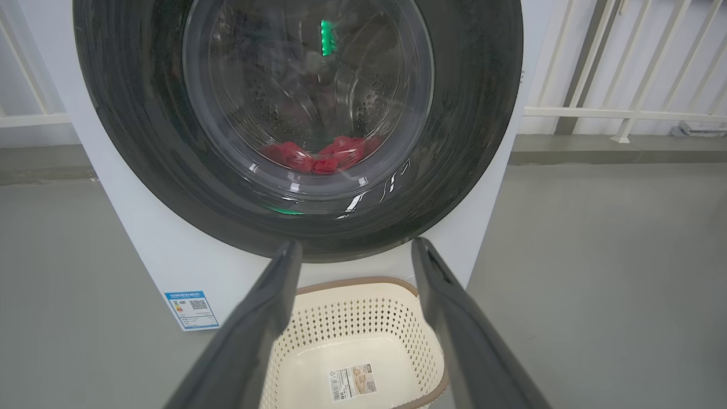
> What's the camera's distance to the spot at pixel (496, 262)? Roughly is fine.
~74 cm
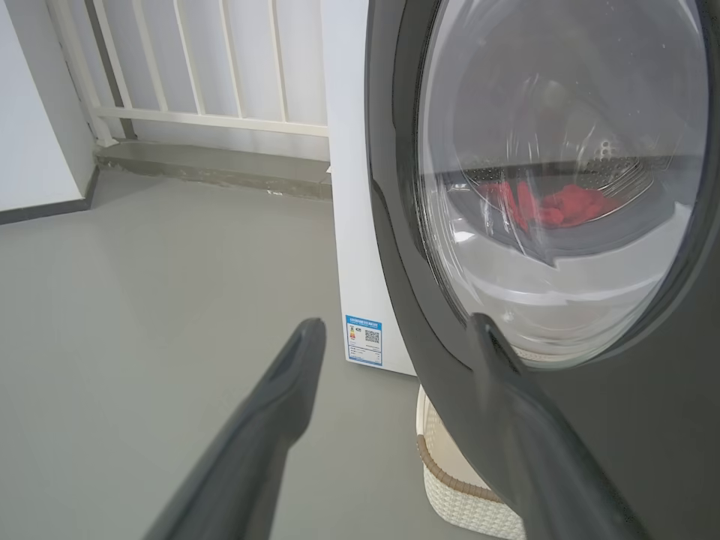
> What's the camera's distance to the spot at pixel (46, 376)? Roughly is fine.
~69 cm
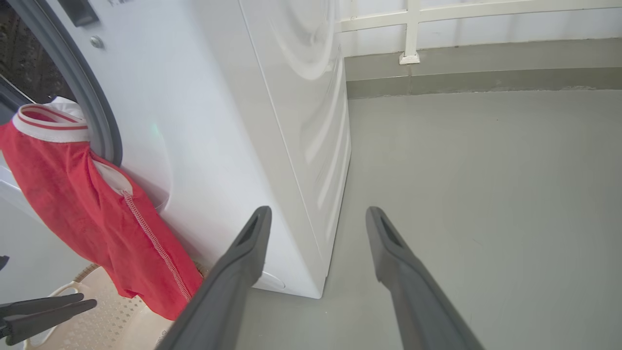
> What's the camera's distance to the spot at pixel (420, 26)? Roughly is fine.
~83 cm
